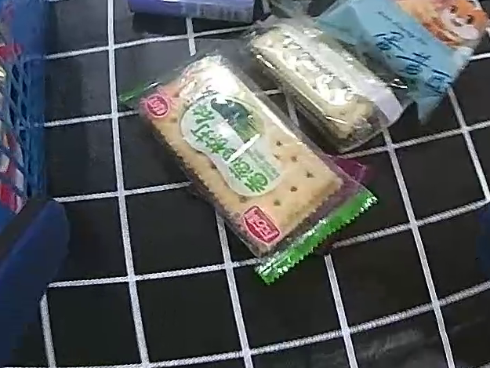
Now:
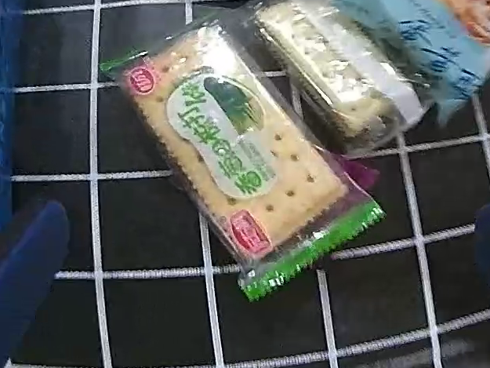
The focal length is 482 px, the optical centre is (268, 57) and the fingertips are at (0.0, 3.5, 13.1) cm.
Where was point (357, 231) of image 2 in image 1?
[355, 216]
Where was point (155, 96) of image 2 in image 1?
[170, 118]
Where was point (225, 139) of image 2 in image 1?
[233, 148]
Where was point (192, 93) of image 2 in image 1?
[201, 112]
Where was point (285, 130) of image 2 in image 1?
[285, 137]
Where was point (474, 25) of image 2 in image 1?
[442, 31]
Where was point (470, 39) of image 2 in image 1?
[439, 44]
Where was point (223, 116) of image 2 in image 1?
[229, 129]
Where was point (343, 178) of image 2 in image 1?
[338, 173]
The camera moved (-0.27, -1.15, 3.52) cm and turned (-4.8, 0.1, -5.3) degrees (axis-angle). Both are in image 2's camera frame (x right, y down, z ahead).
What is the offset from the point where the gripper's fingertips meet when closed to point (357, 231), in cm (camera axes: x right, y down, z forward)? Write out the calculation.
Match in image 1: (355, 216)
Lens distortion: significant, but it mostly cancels in the depth
Corrected for the turn = (355, 216) rotated by (4.8, -0.1, 5.3) degrees = (339, 179)
Disparity in y = 179 - 231 = -52 px
Pixels from centre = 179 - 57 = 122 px
Depth = (focal length * move down - pixels from centre * move ahead) / disparity = (482 * (-1.15) - 122 * 3.52) / (-52) = (-554.3 - 429.44) / (-52) = -983.74 / (-52) = 18.9 cm
Right of the camera ~ 3.7 cm
Down from the camera ~ 7.2 cm
Offset = (right, down, depth) - fingertips = (3.7, 7.2, 18.9) - (0.0, 3.5, 13.1) = (3.7, 3.7, 5.8) cm
Between the fingers? no
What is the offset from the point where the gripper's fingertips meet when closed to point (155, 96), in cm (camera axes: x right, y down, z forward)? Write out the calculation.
Match in image 1: (170, 118)
Lens distortion: small
Corrected for the turn = (170, 118) rotated by (4.8, -0.1, 5.3) degrees = (166, 68)
Disparity in y = 68 - 96 = -28 px
Pixels from centre = 68 - 57 = 11 px
Depth = (focal length * move down - pixels from centre * move ahead) / disparity = (482 * (-1.15) - 11 * 3.52) / (-28) = (-554.3 - 38.72) / (-28) = -593.02 / (-28) = 21.2 cm
Right of the camera ~ -5.1 cm
Down from the camera ~ 1.8 cm
Offset = (right, down, depth) - fingertips = (-5.1, 1.8, 21.2) - (0.0, 3.5, 13.1) = (-5.1, -1.7, 8.1) cm
Between the fingers? no
